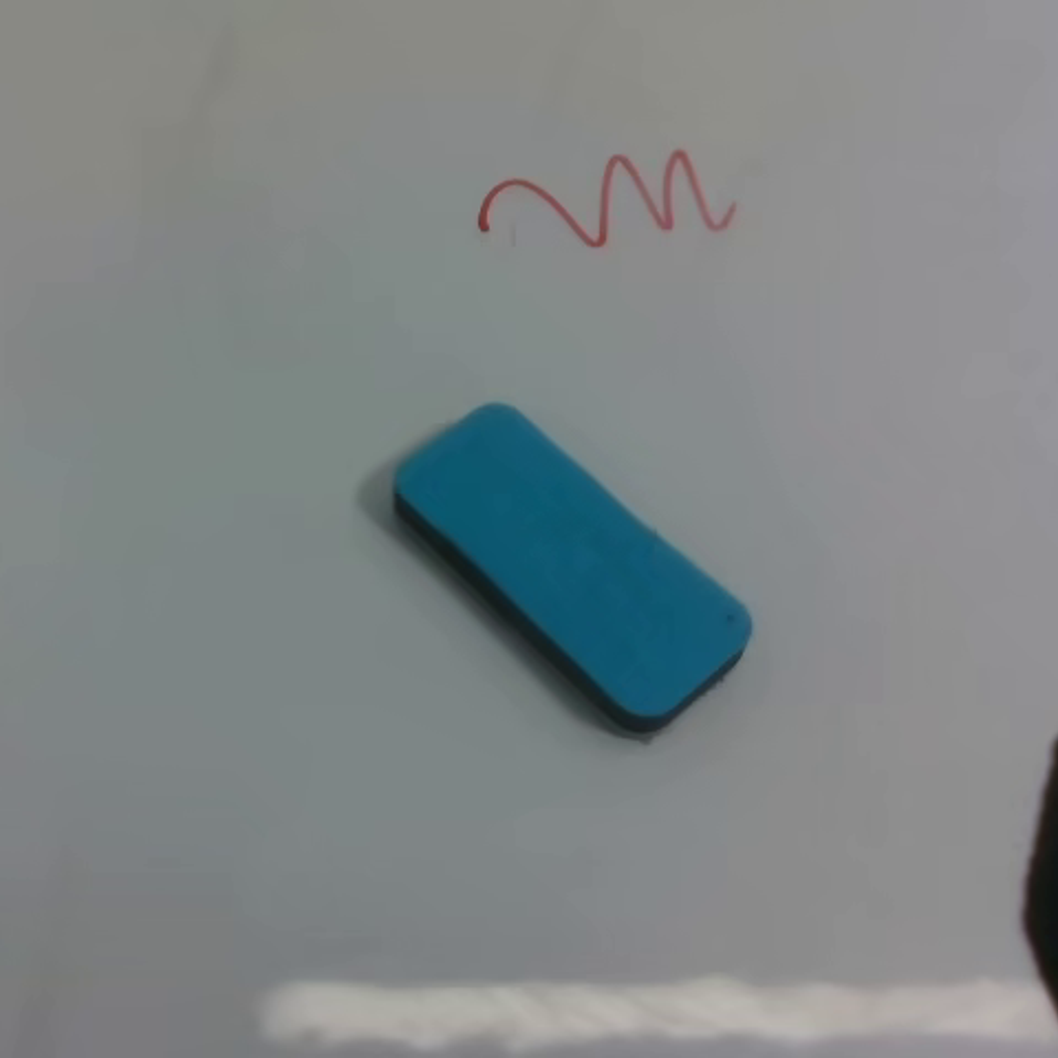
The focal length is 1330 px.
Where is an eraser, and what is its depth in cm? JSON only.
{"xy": [642, 629], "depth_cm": 36.9}
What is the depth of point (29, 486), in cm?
40.4
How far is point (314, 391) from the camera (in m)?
0.431
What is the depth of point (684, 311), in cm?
45.1
